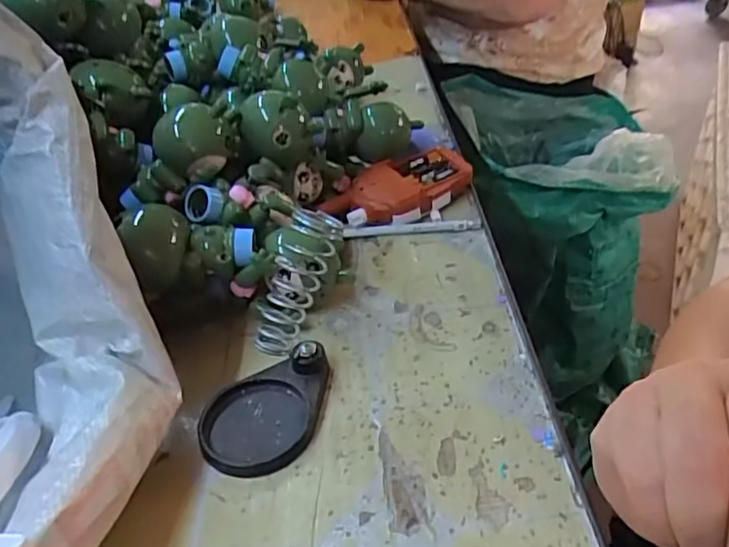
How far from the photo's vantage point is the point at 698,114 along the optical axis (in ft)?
6.96

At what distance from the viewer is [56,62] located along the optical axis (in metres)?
0.34

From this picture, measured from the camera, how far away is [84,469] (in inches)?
11.41

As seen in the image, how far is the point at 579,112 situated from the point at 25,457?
965 millimetres

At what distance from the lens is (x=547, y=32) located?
1.00 m

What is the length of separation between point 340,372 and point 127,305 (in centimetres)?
13.8

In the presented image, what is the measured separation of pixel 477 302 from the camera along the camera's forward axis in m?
0.44

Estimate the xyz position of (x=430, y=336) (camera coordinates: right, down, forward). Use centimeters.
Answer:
(4.6, 4.3, 42.2)

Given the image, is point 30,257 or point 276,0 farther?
point 276,0

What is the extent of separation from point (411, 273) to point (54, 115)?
258mm

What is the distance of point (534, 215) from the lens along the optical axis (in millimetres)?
781

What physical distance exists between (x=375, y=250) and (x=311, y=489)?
218mm

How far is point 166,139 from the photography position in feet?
1.52

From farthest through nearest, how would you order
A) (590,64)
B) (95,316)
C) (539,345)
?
(590,64)
(539,345)
(95,316)

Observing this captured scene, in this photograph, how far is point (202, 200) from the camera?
435mm

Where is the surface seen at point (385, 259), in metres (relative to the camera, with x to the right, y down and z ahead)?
(0.018, -0.011, 0.494)

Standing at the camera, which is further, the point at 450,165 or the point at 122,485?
the point at 450,165

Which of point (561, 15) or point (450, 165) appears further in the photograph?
point (561, 15)

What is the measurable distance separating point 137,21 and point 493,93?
60.7cm

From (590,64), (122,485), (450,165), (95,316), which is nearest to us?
(122,485)

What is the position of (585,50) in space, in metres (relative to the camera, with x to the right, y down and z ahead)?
(0.382, -0.385, 1.043)

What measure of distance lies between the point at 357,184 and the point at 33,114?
0.26 meters

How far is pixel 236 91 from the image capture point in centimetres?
55.9
